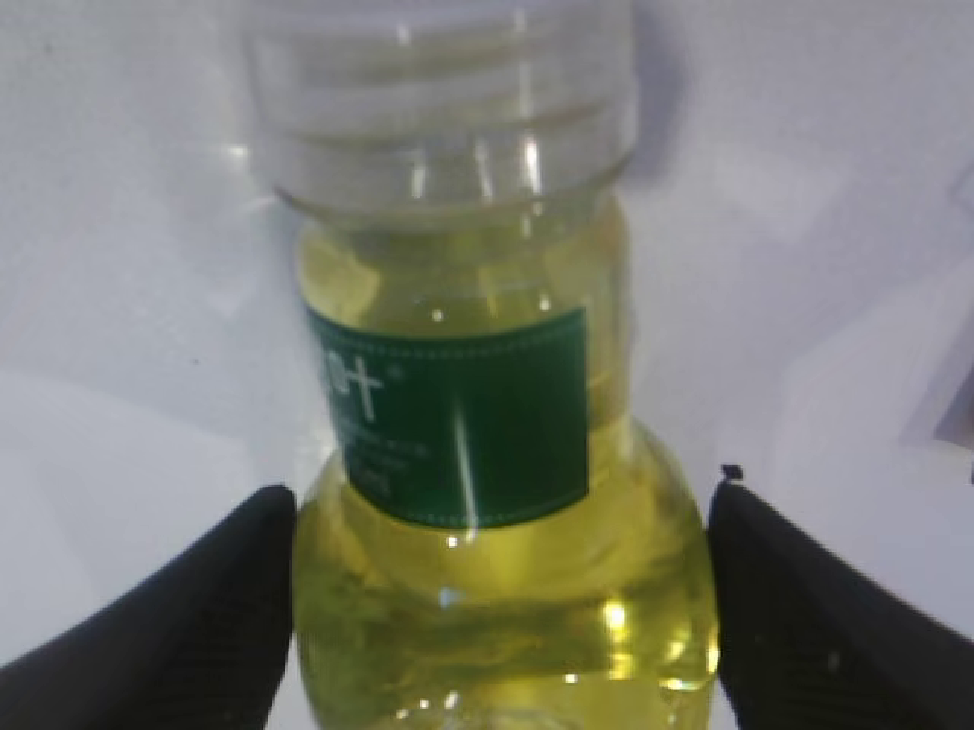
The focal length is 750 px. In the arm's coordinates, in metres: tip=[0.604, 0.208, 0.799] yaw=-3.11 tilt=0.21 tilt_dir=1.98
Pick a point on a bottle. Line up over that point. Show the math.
Bottle: at (502, 561)
Going straight down, the gripper lands at: (502, 537)
Error right in the image ≈ -0.002 m
Error up in the image ≈ 0.020 m, ignoring height (the point only appears below the landing spot because of the viewpoint)
Image right, in the arm's axes = (cos(yaw), sin(yaw)) = (cos(-3.11), sin(-3.11)) = (-1.000, -0.032)
Image up, in the arm's axes = (-sin(yaw), cos(yaw)) = (0.032, -1.000)
Move = error right * image right + error up * image up = -0.002 * (-1.000, -0.032) + 0.020 * (0.032, -1.000) = (0.003, -0.020) m
Goal = tip + move = (0.604, 0.208) + (0.003, -0.020) = (0.607, 0.188) m
Distance to move = sqrt(0.003^2 + (-0.020)^2) = 0.02022 m
Lined up to begin with (within 0.02 m)? 0.02022 >= 0.02, so no
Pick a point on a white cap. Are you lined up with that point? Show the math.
White cap: at (401, 105)
Going straight down, the gripper lands at: (502, 537)
Error right in the image ≈ -0.013 m
Error up in the image ≈ 0.061 m
Image right, in the arm's axes = (cos(yaw), sin(yaw)) = (cos(-3.11), sin(-3.11)) = (-1.000, -0.032)
Image up, in the arm's axes = (-sin(yaw), cos(yaw)) = (0.032, -1.000)
Move = error right * image right + error up * image up = -0.013 * (-1.000, -0.032) + 0.061 * (0.032, -1.000) = (0.015, -0.061) m
Goal = tip + move = (0.604, 0.208) + (0.015, -0.061) = (0.619, 0.147) m
Distance to move = sqrt(0.015^2 + (-0.061)^2) = 0.063 m
Lined up (within 0.02 m)? 0.063 >= 0.02, so no
